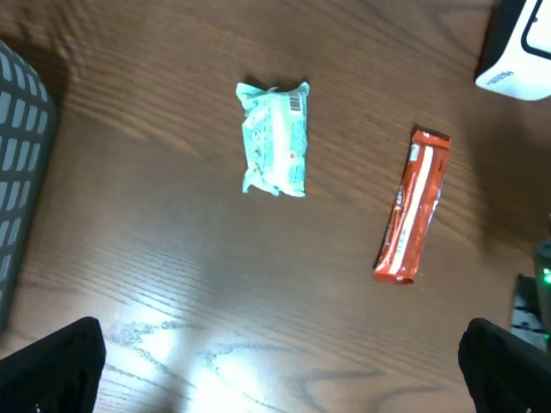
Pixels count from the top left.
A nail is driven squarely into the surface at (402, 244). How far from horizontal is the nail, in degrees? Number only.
89
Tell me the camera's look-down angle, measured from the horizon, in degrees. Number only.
84
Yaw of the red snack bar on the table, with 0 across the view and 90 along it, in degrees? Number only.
74
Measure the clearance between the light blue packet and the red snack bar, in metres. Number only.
0.11
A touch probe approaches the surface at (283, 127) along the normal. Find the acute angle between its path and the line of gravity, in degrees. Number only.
9
